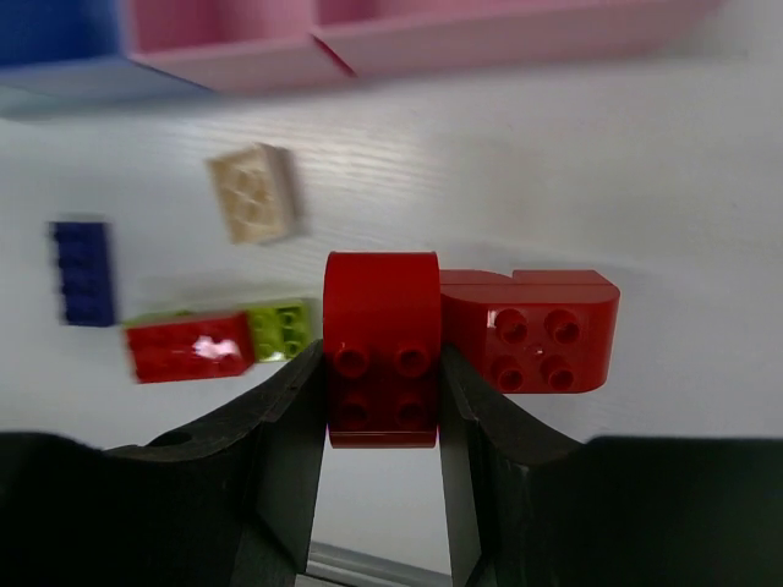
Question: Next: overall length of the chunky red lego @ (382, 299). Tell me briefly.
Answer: around 5.4 cm

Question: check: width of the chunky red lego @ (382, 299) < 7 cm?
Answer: Yes

